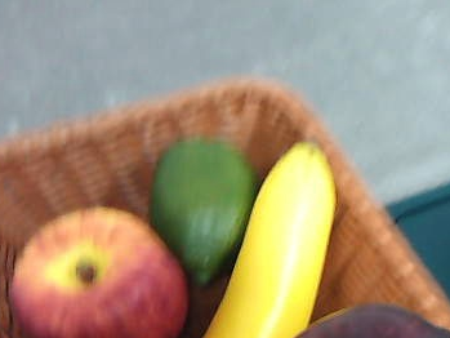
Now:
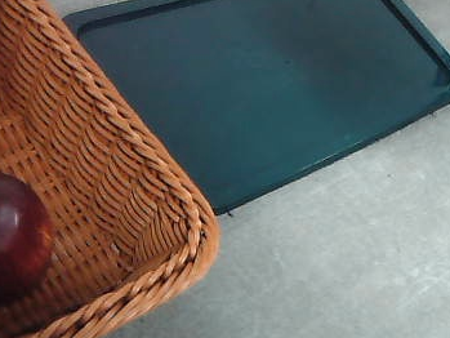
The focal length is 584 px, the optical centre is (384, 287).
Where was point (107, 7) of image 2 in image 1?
[422, 192]
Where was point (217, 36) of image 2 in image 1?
out of view
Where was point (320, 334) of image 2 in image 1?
out of view
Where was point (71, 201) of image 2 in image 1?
out of view
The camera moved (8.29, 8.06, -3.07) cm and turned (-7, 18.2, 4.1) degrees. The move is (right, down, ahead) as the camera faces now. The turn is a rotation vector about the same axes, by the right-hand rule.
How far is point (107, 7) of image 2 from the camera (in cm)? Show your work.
Match in image 1: (422, 192)
Lens distortion: small
Without the rotation = (422, 192) rotated by (7, -18.2, -4.1) degrees = (221, 116)
Parallax in x = 221 - 107 = 114 px
Pixels from centre = 221 - 384 = -163 px
Depth = (focal length * move right - pixels from centre * move ahead) / parallax = (584 * 8.29 - (-163) * (-3.07)) / 114 = (4841.36 - 500.41) / 114 = 4340.95 / 114 = 38.1 cm
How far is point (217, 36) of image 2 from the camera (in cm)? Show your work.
Match in image 1: out of view, so can't triangulate
Estimated depth ≈ 41.4 cm
